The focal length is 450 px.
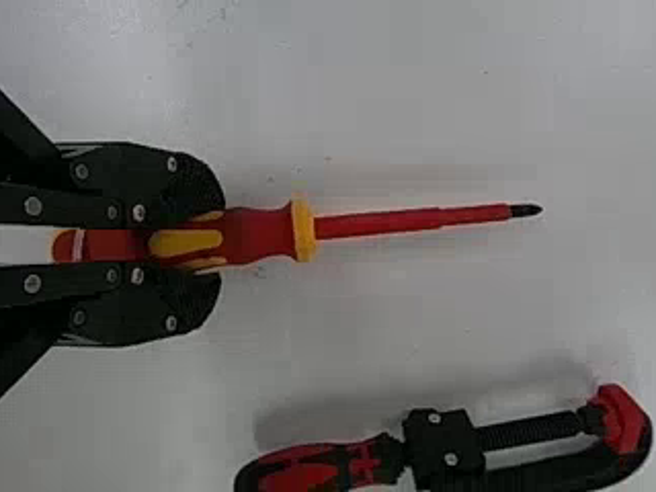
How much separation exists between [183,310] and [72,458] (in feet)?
0.403

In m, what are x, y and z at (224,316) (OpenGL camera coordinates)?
(-0.049, -0.034, -0.218)

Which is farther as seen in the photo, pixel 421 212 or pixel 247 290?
pixel 247 290

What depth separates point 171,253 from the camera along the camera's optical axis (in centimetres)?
16.8

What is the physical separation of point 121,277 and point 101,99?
106mm

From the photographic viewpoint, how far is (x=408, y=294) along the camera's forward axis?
0.219 meters

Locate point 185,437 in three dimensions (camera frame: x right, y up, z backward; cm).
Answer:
(-7.0, -9.5, -22.5)

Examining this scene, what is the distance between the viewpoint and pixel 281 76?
20.4 cm

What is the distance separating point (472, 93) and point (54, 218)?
177mm

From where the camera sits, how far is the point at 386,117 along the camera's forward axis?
0.682 ft

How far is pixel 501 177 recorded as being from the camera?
212 millimetres

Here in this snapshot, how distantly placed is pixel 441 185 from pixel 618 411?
13.4 centimetres

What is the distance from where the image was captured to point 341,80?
0.205 m

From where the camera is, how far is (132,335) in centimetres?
14.3

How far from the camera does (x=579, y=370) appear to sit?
22.6cm

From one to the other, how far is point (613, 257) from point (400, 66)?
0.480ft

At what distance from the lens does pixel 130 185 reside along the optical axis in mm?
142

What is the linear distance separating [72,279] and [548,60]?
21.7 centimetres

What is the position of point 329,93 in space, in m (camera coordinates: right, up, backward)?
(0.001, 0.071, -0.206)

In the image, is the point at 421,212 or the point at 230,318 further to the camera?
the point at 230,318

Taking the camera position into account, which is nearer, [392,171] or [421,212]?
[421,212]
